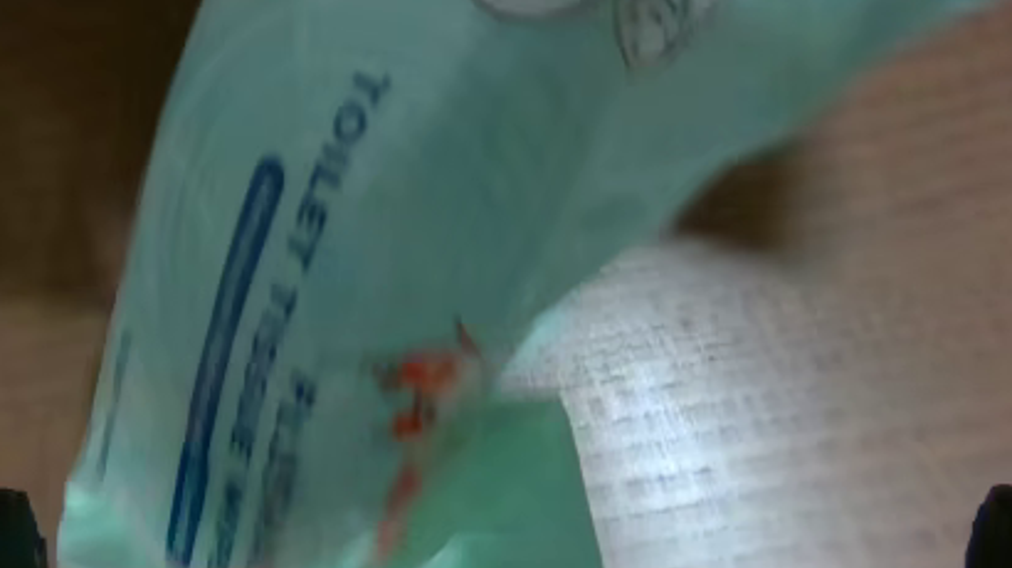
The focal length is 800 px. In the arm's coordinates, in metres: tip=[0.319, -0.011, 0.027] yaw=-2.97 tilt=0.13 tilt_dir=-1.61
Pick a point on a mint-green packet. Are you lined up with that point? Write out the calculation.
Mint-green packet: at (546, 6)
Where the gripper would land: (419, 539)
Gap right in the picture ≈ 0.012 m
Gap up in the picture ≈ 0.061 m
Picture right, in the arm's axes = (cos(yaw), sin(yaw)) = (cos(-2.97), sin(-2.97)) = (-0.985, -0.171)
Picture up, in the arm's axes = (-sin(yaw), cos(yaw)) = (0.171, -0.985)
Move = gap right × picture right + gap up × picture up = 0.012 × (-0.985, -0.171) + 0.061 × (0.171, -0.985) = (-0.001, -0.062) m
New position = tip + move = (0.319, -0.011) + (-0.001, -0.062) = (0.318, -0.073) m
Length of the move = √((-0.001)² + (-0.062)²) = 0.062 m
Lined up (within 0.02 m)? 0.062 ≥ 0.02, so no
